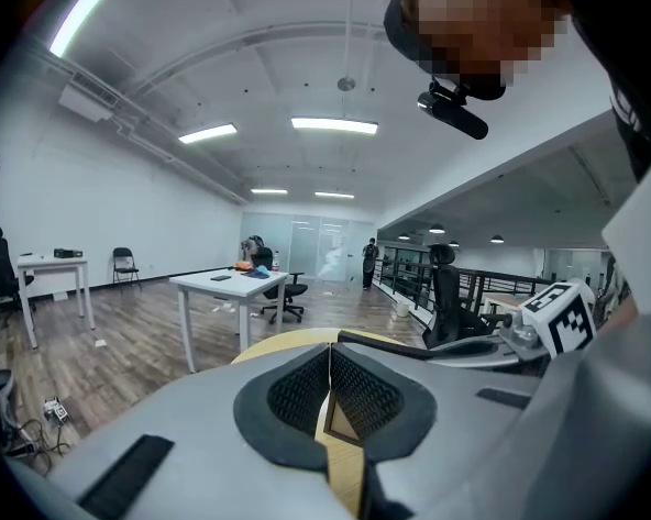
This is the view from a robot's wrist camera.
deeper of the white desk at (234,285) and the spot at (309,297) = spot at (309,297)
range offset the spot at (359,143) behind the spot at (277,322) (feet) = 5.8
the spot at (364,222) camera depth (feet) = 19.5
camera range to the spot at (287,251) (feet) = 19.9
measured depth of the spot at (199,187) (feet) = 13.1
